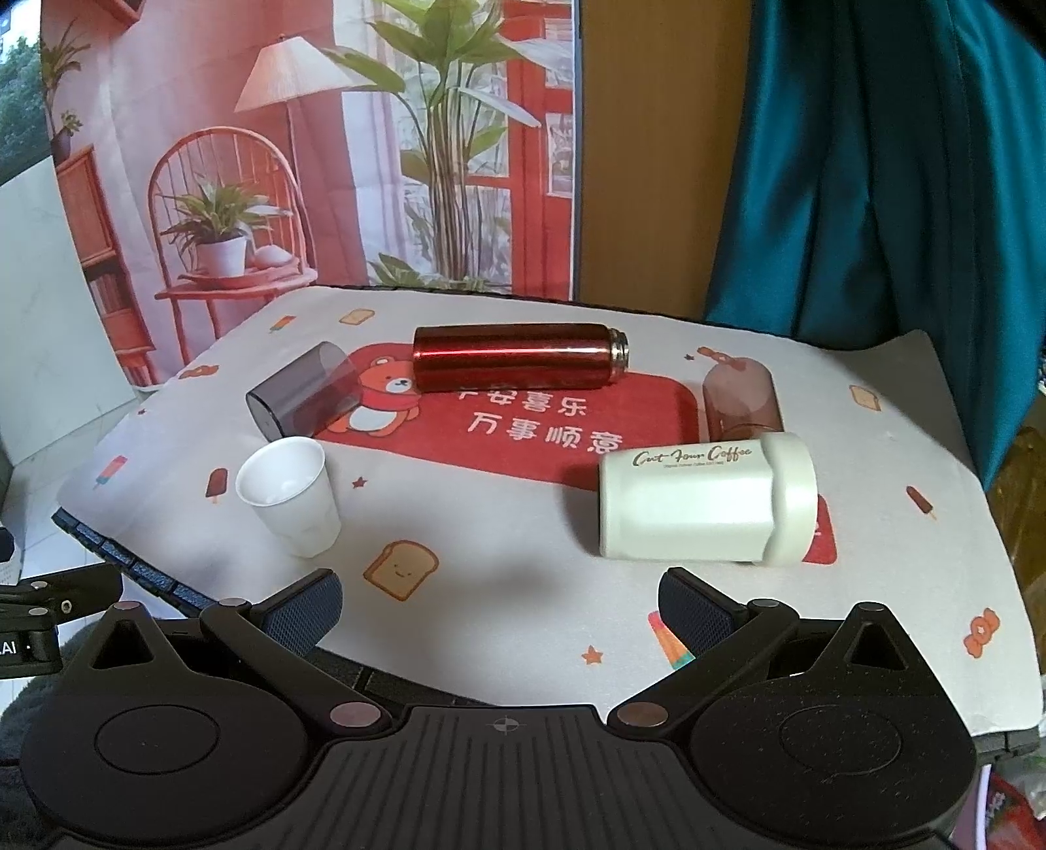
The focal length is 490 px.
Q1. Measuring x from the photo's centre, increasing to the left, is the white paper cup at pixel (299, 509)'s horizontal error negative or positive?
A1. Positive

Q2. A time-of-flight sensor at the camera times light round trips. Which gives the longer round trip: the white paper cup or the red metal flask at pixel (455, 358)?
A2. The red metal flask

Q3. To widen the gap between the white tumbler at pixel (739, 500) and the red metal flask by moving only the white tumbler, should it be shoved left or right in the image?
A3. Right

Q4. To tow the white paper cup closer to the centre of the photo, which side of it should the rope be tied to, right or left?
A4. Right

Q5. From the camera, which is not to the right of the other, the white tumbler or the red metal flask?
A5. The red metal flask

